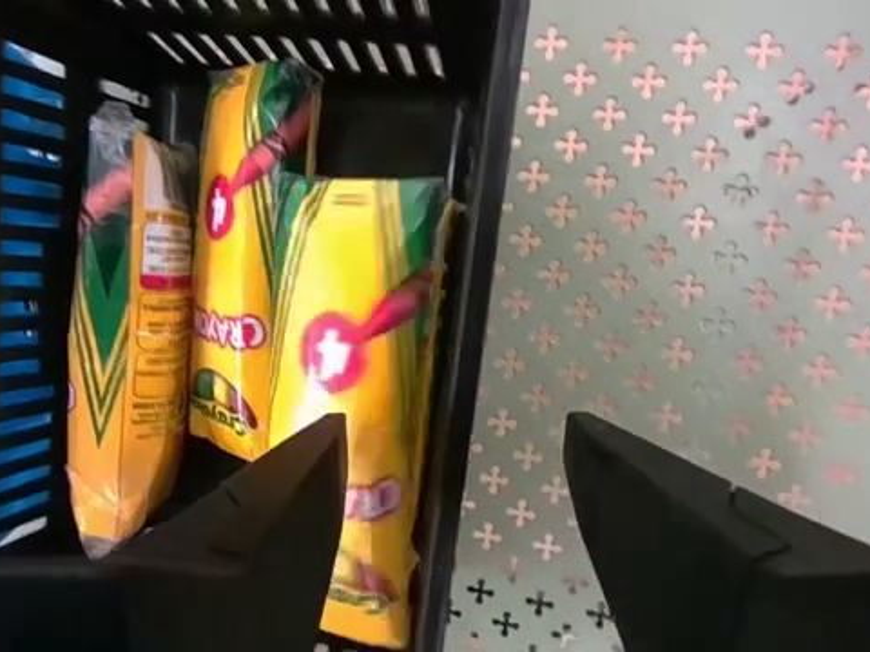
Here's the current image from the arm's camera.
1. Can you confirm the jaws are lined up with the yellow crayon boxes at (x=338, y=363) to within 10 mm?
no
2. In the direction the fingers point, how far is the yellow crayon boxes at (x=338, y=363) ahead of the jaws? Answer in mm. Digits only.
8
